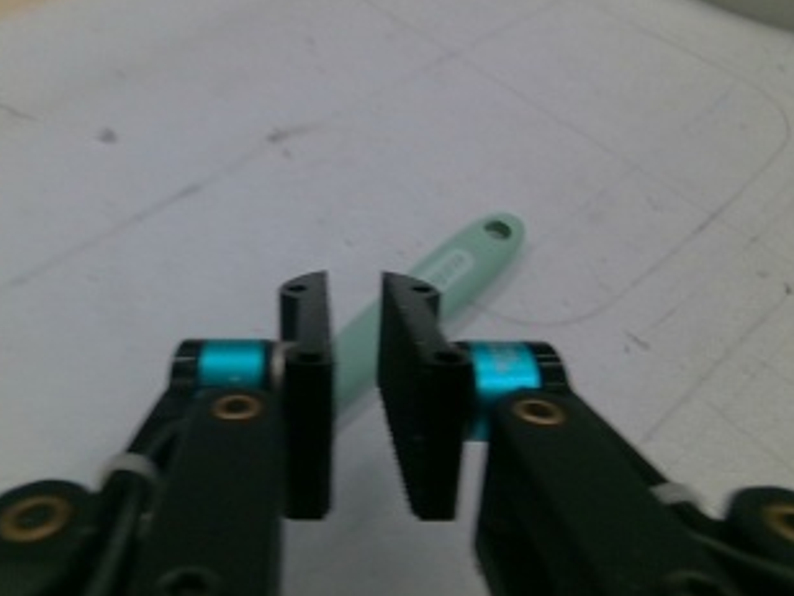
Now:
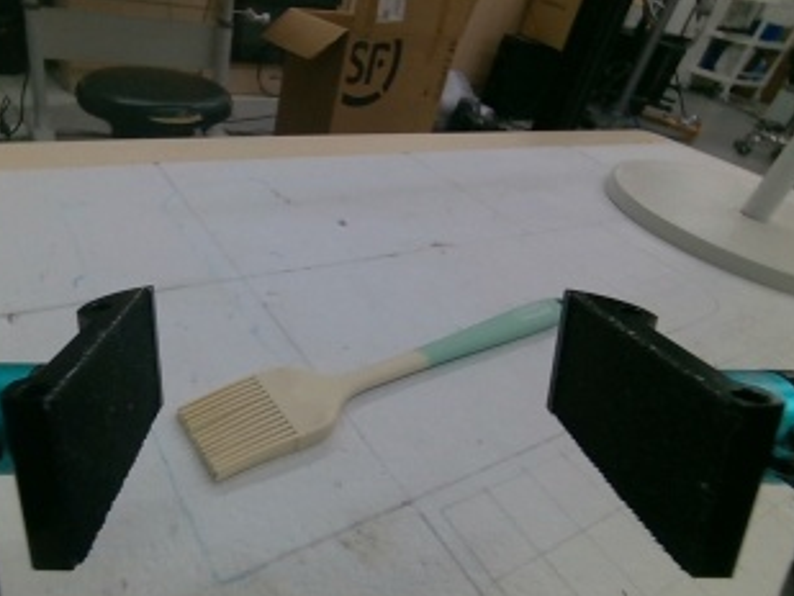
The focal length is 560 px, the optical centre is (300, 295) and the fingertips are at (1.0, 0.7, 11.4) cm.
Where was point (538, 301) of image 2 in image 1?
[458, 236]
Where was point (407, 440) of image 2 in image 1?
out of view
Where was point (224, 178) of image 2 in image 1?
out of view
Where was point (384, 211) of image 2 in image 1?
[190, 84]
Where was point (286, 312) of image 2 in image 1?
out of view
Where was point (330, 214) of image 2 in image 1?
[88, 122]
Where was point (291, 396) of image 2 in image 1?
out of view
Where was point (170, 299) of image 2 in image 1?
out of view
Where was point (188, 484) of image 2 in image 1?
out of view
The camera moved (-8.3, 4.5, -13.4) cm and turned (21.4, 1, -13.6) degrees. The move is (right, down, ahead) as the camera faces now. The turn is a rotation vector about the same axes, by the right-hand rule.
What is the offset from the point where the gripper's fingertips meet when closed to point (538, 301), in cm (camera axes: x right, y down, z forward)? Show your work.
Same point in image 1: (458, 236)
Lens distortion: small
With the camera's turn undone = (458, 236) rotated by (-21.4, -1, 13.6) degrees = (438, 487)
Disparity in y = 487 - 301 = 186 px
Pixels from centre = 487 - 295 = 192 px
Depth = (focal length * move down - pixels from centre * move ahead) / disparity = (560 * 4.5 - 192 * (-13.4)) / 186 = (2520 - (-2572.8)) / 186 = 5092.8 / 186 = 27.4 cm
Right of the camera = (x - centre x) * depth / focal length = (538 - 300) * 27.4 / 560 = 11.6 cm
Down from the camera = (y - centre y) * depth / focal length = (301 - 295) * 27.4 / 560 = 0.3 cm
From the fingertips = (right, down, depth) - fingertips = (11.6, 0.3, 27.4) - (1.0, 0.7, 11.4) = (10.6, -0.4, 16.0) cm
Would closing now pinch that exact spot? no
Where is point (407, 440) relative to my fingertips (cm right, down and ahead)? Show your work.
Same point in image 1: out of view, so can't triangulate
Estimated depth: about 19.2 cm
Right of the camera = (x - centre x) * depth / focal length = (407 - 300) * 19.2 / 560 = 3.7 cm
Down from the camera = (y - centre y) * depth / focal length = (440 - 295) * 19.2 / 560 = 5.0 cm
From the fingertips = (right, down, depth) - fingertips = (3.7, 5.0, 19.2) - (1.0, 0.7, 11.4) = (2.7, 4.3, 7.8) cm
Would closing now pinch that exact spot? no
